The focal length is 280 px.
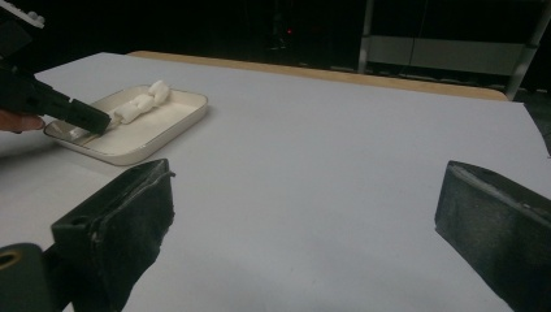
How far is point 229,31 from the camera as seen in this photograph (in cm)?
161.0

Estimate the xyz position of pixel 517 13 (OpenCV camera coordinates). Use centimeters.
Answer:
(112.4, -65.8, 130.2)

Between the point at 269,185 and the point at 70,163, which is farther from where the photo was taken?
the point at 70,163

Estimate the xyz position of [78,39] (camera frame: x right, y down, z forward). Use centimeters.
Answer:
(-72.9, -43.1, 104.0)

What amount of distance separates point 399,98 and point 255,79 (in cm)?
22.2

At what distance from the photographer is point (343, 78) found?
50.7cm

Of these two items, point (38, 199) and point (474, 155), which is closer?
point (38, 199)

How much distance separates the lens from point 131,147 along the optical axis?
31.1cm

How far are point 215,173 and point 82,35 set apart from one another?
112.9cm

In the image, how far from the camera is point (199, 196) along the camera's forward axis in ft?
0.803

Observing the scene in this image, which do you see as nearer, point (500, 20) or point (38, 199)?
point (38, 199)

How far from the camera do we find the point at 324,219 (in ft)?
0.713

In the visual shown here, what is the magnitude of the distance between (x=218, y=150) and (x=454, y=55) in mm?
1658

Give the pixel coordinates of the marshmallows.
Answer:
(143,103)

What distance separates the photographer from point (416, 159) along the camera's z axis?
27.2 cm

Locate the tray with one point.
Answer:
(163,130)

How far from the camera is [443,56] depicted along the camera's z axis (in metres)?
1.525

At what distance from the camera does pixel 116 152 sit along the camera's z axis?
30.5cm

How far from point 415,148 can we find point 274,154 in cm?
14.2
